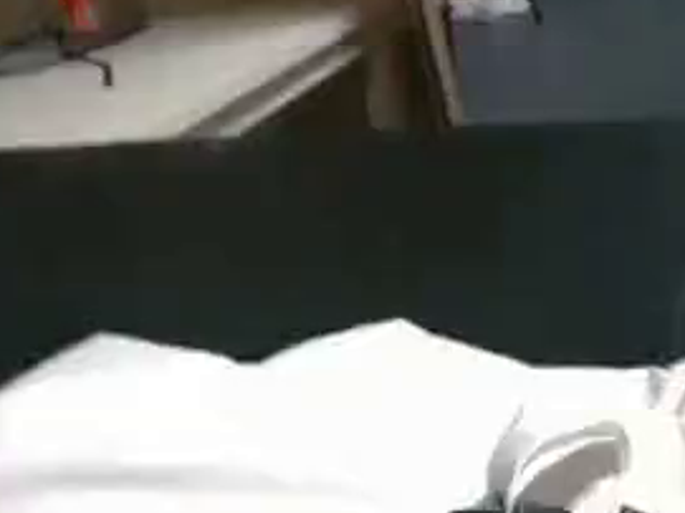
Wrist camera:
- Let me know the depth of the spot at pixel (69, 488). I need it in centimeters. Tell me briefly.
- The camera sees the spot at pixel (69, 488) at a depth of 29.9 centimeters.
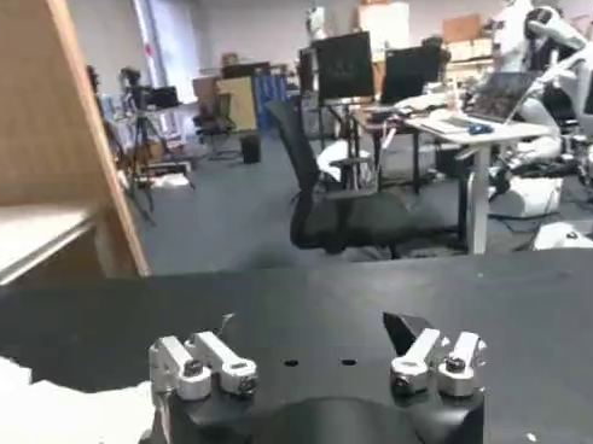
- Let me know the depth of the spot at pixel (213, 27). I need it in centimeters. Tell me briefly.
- The camera sees the spot at pixel (213, 27) at a depth of 636.8 centimeters.
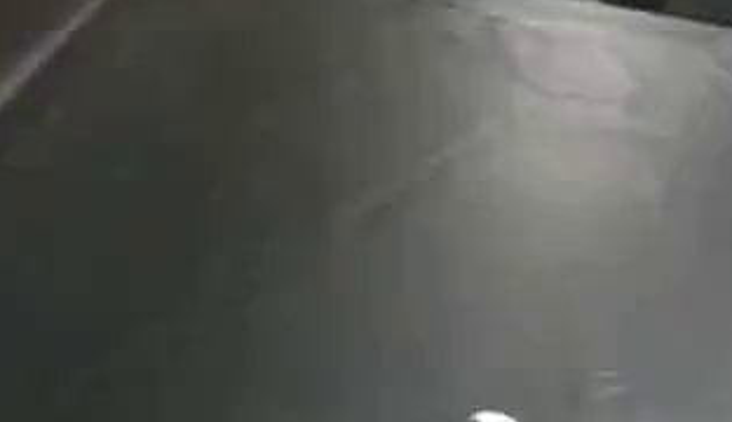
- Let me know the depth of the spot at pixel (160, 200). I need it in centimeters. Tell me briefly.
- The camera sees the spot at pixel (160, 200) at a depth of 32.1 centimeters.
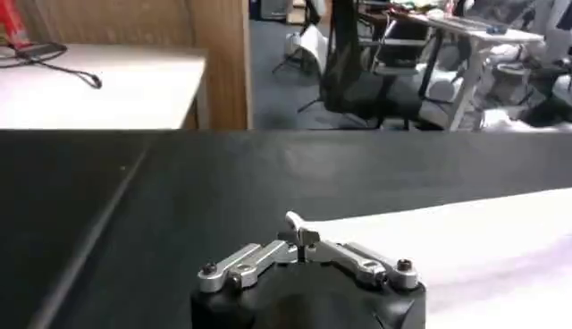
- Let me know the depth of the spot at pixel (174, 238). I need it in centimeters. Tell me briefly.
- The camera sees the spot at pixel (174, 238) at a depth of 33.6 centimeters.
